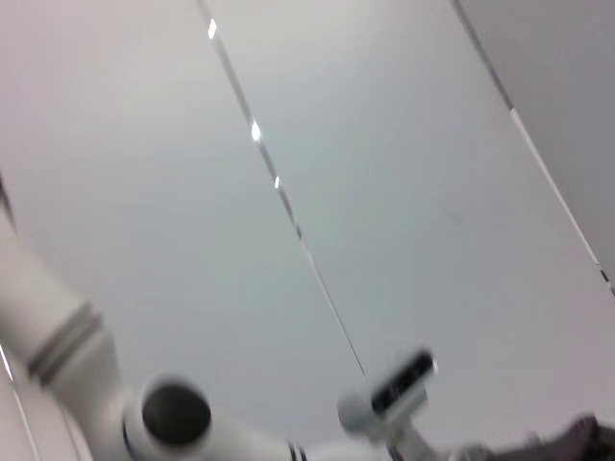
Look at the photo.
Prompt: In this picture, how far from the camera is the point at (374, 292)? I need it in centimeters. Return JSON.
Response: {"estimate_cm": 89.5}

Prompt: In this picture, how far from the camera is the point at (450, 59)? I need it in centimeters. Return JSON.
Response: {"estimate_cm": 99.1}

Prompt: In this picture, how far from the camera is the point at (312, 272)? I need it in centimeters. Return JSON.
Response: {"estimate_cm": 89.9}

